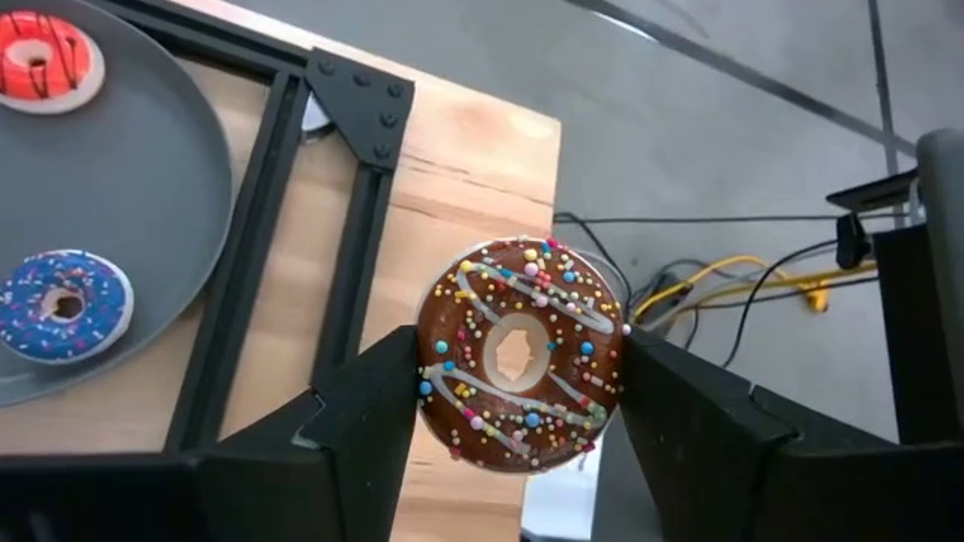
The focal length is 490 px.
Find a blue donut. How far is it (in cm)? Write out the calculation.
Position in the image: (65, 292)
Opposite edges: (67, 250), (67, 362)
Apparent size = 362 − 250 = 112 px
Actual size ≈ 4.8 cm
Depth = focal length × actual size / apparent size = 490 × 4.8 / 112 = 21.0 cm
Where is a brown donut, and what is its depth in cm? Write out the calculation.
Position in the image: (514, 426)
Opposite edges: (522, 237), (522, 471)
Apparent size = 471 − 237 = 234 px
Actual size ≈ 4.7 cm
Depth = focal length × actual size / apparent size = 490 × 4.7 / 234 = 9.8 cm
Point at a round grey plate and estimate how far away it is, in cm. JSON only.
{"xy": [115, 167], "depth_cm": 24.2}
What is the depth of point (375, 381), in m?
0.077
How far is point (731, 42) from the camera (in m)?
1.803
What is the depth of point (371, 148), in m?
0.274
